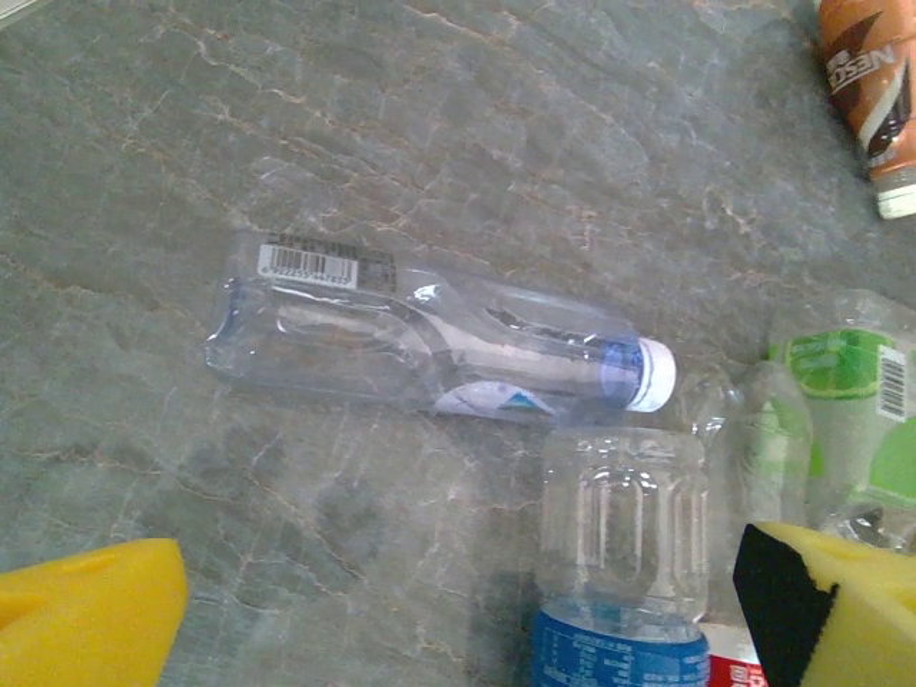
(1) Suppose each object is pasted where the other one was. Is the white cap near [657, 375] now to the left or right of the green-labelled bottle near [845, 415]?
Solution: right
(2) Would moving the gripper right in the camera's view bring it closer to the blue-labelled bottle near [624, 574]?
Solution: yes
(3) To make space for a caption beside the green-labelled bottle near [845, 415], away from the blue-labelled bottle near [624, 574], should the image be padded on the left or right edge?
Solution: right
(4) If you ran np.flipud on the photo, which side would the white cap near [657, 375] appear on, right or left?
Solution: right
